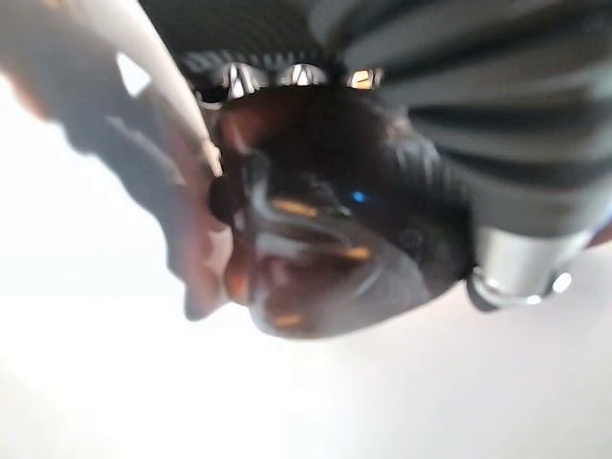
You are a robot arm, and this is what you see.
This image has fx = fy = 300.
**Question:** Of the point at x=354, y=338 and the point at x=491, y=224, which has the smaller depth?
[1] the point at x=491, y=224
[2] the point at x=354, y=338
**Answer:** [1] the point at x=491, y=224

**Question:** Tell me the distance between the camera and the point at x=54, y=418.
[1] 5.4 centimeters
[2] 11.0 centimeters
**Answer:** [2] 11.0 centimeters

**Question:** Could you tell me how far apart the point at x=229, y=137 and the point at x=491, y=224 really are?
[1] 12.9 centimeters
[2] 3.0 centimeters
[3] 6.2 centimeters
**Answer:** [3] 6.2 centimeters

**Question:** Is the point at x=229, y=137 farther from the camera than the point at x=46, y=307?
[1] No
[2] Yes
**Answer:** [1] No

**Question:** the depth at the point at x=79, y=21?
[1] 4.9 centimeters
[2] 8.1 centimeters
[3] 1.7 centimeters
[4] 2.9 centimeters
**Answer:** [2] 8.1 centimeters

**Question:** Let me know the depth of the point at x=512, y=193.
[1] 7.9 centimeters
[2] 5.0 centimeters
**Answer:** [2] 5.0 centimeters

